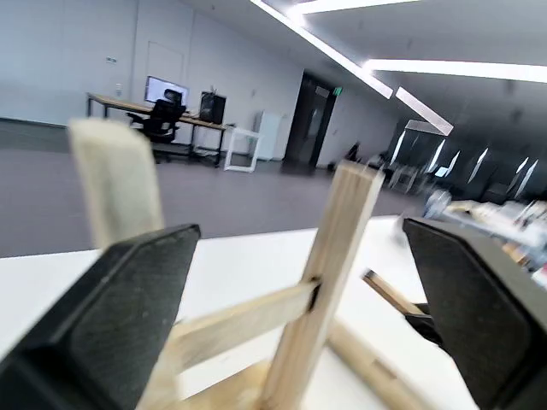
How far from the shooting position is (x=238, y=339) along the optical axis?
15.4cm

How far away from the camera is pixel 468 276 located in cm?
6.5

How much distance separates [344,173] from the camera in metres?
0.18

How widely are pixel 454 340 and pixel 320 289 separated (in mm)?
125

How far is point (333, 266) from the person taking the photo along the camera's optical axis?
18.5cm

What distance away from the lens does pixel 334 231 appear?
0.603ft

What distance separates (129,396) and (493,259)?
94 millimetres

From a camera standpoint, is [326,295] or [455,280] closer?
[455,280]

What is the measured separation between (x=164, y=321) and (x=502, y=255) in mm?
93

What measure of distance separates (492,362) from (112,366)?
8.5 cm

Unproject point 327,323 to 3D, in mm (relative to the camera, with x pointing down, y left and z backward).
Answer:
(81, -36, -200)

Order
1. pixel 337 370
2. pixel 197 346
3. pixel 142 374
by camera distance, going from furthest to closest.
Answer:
pixel 337 370, pixel 197 346, pixel 142 374

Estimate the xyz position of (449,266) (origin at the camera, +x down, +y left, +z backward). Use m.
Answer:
(0.013, -0.046, -0.072)

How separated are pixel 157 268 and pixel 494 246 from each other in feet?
0.29

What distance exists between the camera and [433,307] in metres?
0.08

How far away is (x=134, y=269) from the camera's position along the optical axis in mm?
62

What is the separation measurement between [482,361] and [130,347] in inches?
3.30

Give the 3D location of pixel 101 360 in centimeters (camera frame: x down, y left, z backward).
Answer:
(3.0, 3.7, -5.3)

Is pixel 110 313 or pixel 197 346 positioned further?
pixel 197 346

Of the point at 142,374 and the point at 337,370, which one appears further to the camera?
the point at 337,370

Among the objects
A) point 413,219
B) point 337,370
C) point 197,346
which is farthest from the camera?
point 337,370

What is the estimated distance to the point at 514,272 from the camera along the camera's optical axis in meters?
0.06

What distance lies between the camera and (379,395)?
0.983ft
